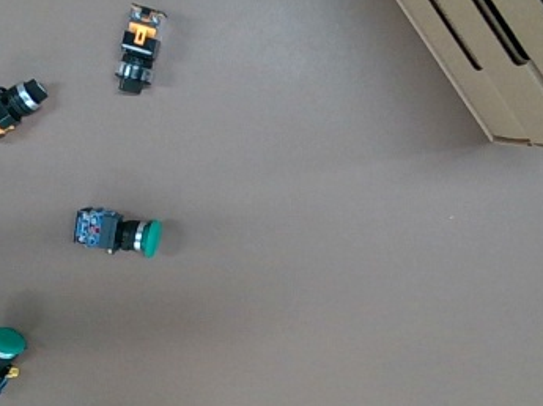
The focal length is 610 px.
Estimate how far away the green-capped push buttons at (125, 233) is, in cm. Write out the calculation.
Actual size ~ 8.5 cm
Edge pixels: (74, 223), (160, 241)
Size in pixels = sqrt((160 - 74)**2 + (241 - 223)**2) = 88 px
Distance = focal length * actual size / size in pixels = 610 * 8.5 / 88 = 58.9 cm
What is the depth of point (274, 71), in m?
0.57
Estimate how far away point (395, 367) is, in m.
0.64
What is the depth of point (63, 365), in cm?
64.4
